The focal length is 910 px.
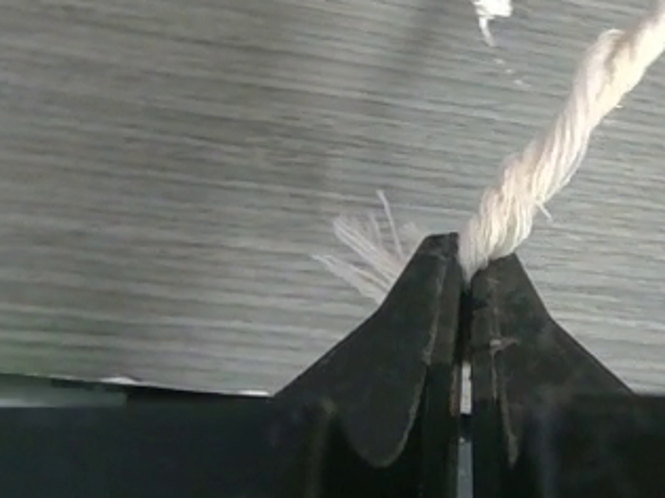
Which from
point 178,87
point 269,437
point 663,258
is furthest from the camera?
point 663,258

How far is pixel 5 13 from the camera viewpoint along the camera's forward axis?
0.620 feet

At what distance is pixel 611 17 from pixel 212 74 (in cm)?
9.0

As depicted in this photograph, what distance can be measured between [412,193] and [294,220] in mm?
27

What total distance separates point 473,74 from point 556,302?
0.201 ft

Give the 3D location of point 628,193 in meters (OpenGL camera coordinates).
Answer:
(0.072, 0.013, -0.214)

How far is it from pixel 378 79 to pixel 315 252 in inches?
1.65

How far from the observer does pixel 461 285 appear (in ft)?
0.406

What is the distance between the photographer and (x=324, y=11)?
0.636ft

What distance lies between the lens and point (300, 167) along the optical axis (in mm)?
205

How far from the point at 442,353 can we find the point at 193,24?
118mm

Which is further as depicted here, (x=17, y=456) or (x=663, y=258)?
(x=663, y=258)

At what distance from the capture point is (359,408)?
84 millimetres

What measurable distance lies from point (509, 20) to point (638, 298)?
0.079m

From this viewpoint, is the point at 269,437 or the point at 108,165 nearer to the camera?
the point at 269,437

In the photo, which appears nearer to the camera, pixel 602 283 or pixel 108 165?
pixel 108 165

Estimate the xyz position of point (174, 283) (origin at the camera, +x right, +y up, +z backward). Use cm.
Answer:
(-3.4, -0.7, -21.1)

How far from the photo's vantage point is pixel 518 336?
3.97 inches

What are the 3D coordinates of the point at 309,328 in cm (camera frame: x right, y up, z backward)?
(-0.4, -1.8, -21.8)

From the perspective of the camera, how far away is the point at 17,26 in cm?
19.0

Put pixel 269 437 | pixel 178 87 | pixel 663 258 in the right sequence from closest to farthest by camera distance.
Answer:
1. pixel 269 437
2. pixel 178 87
3. pixel 663 258

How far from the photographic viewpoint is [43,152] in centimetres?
19.9

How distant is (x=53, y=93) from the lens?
0.195m
